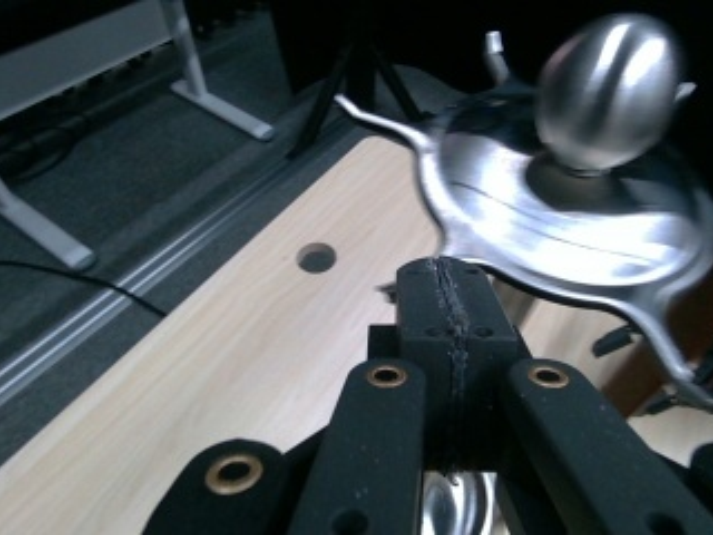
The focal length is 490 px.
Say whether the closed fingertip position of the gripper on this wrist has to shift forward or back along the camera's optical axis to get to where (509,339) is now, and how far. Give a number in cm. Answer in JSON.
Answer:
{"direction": "back", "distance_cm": 3.5}

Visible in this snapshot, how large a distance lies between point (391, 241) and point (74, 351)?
103.7cm

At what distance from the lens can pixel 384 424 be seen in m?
0.061

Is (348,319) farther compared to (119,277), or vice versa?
(119,277)

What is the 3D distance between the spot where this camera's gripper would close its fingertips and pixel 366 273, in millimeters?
489

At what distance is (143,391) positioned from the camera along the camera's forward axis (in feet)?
1.673

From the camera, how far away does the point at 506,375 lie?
2.81 inches

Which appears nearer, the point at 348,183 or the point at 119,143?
the point at 348,183

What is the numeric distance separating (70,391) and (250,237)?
61.6cm

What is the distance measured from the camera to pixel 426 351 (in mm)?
78

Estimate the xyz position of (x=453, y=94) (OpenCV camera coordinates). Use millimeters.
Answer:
(385, -683, 1887)

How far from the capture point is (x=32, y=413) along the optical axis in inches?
46.98

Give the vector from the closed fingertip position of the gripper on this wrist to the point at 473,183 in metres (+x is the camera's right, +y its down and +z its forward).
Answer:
(0.014, -0.031, 0.019)

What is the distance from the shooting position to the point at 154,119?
73.10 inches

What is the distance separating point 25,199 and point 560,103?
6.080ft

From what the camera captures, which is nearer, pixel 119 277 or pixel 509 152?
pixel 509 152

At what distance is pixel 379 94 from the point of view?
1939 millimetres

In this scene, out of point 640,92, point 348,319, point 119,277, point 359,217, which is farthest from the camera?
point 119,277

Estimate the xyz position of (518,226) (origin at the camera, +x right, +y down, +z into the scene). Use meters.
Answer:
(0.043, -0.011, 0.126)

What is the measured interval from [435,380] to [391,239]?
559 millimetres

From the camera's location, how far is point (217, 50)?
7.071 feet

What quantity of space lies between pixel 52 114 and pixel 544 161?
84.80 inches

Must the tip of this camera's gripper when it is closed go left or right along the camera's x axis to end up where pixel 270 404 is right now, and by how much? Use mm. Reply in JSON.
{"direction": "left", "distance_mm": 105}

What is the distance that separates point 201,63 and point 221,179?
0.730m

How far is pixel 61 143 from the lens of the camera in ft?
5.783

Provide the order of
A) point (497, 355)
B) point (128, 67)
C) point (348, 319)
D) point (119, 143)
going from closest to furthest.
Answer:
point (497, 355)
point (348, 319)
point (119, 143)
point (128, 67)

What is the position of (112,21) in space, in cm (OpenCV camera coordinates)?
(-76.4, -77.5, 157.8)
